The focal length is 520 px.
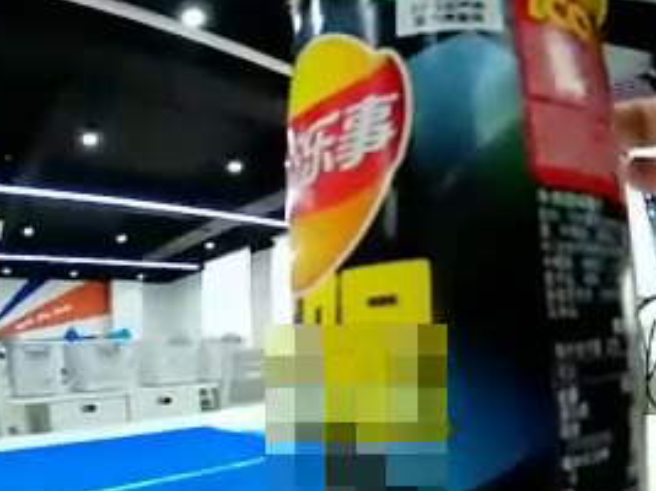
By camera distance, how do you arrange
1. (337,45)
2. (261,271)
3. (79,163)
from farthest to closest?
1. (261,271)
2. (79,163)
3. (337,45)

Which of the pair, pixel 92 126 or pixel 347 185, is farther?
pixel 92 126

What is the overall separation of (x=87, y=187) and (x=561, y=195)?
5.716 metres

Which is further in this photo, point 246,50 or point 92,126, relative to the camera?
point 92,126

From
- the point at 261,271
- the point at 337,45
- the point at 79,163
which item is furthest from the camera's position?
the point at 261,271

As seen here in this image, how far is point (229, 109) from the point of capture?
13.676 feet

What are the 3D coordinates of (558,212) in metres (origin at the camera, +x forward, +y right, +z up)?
(0.066, 0.031, 0.005)

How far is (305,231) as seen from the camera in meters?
0.082

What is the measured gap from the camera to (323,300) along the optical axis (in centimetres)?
7.7

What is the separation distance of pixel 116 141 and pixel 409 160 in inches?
191.66

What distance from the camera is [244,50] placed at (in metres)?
3.154

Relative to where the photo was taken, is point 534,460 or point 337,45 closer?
point 534,460

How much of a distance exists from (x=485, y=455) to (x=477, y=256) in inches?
1.04

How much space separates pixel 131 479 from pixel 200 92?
387.5 cm

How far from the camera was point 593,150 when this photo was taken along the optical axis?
0.230 ft

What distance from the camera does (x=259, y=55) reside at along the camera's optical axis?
126.77 inches

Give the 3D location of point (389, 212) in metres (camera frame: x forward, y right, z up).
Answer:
(0.072, 0.008, 0.005)

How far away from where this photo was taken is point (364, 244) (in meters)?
0.074

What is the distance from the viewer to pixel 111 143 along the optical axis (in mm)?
4439

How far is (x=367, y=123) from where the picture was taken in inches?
3.01

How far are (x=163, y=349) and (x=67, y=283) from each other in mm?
4980

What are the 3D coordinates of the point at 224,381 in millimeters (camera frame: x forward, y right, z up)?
(2693, -580, -696)
